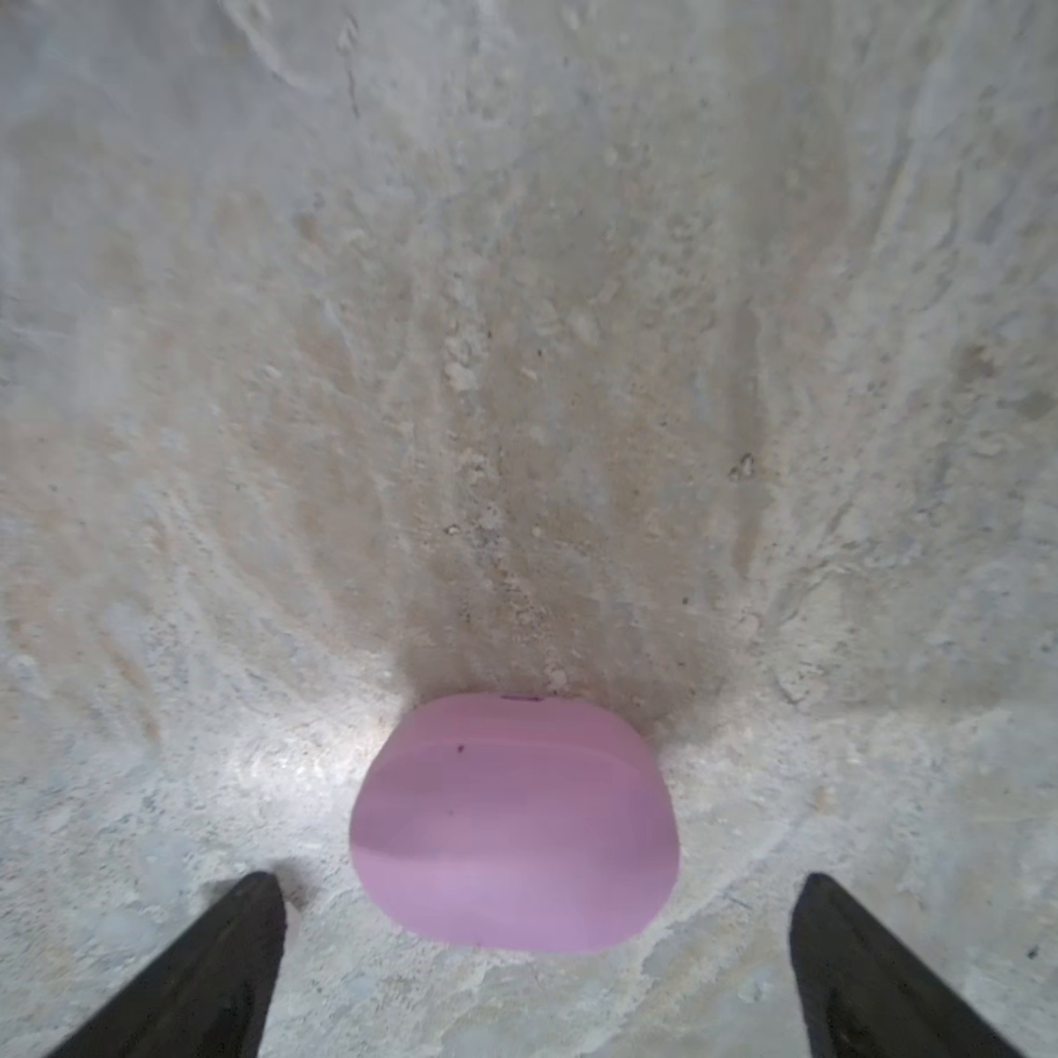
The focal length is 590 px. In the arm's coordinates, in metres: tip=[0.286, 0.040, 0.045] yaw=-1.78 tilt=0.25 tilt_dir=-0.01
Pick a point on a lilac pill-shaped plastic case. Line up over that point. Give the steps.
Lilac pill-shaped plastic case: at (513, 826)
Going straight down, the gripper lands at: (535, 860)
Offset right in the image ≈ -0.004 m
Offset up in the image ≈ 0.006 m
Image right, in the arm's axes = (cos(yaw), sin(yaw)) = (cos(-1.78), sin(-1.78)) = (-0.208, -0.978)
Image up, in the arm's axes = (-sin(yaw), cos(yaw)) = (0.978, -0.208)
Move = offset right × image right + offset up × image up = -0.004 × (-0.208, -0.978) + 0.006 × (0.978, -0.208) = (0.007, 0.003) m
Target = tip + move = (0.286, 0.040) + (0.007, 0.003) = (0.293, 0.043) m
Length of the move = √(0.007² + 0.003²) = 0.008 m
Lined up to begin with (within 0.02 m)? 0.008 < 0.02, so yes
